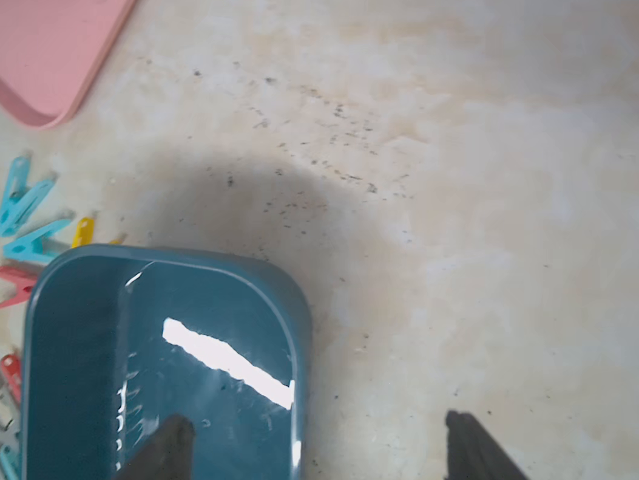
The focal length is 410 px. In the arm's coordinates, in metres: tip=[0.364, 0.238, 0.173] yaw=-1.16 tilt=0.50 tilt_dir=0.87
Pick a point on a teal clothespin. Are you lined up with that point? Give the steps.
Teal clothespin: pixel (23, 251)
Going straight down, the gripper lands at: (387, 265)
Gap right in the image ≈ -0.269 m
Gap up in the image ≈ -0.003 m
Image right, in the arm's axes = (cos(yaw), sin(yaw)) = (cos(-1.16), sin(-1.16)) = (0.399, -0.917)
Image up, in the arm's axes = (-sin(yaw), cos(yaw)) = (0.917, 0.399)
Move = gap right * image right + gap up * image up = -0.269 * (0.399, -0.917) + (-0.003) * (0.917, 0.399) = (-0.110, 0.245) m
Goal = tip + move = (0.364, 0.238) + (-0.110, 0.245) = (0.254, 0.483) m
Length of the move = sqrt((-0.110)^2 + 0.245^2) = 0.269 m
Lined up (within 0.02 m)? 0.269 >= 0.02, so no
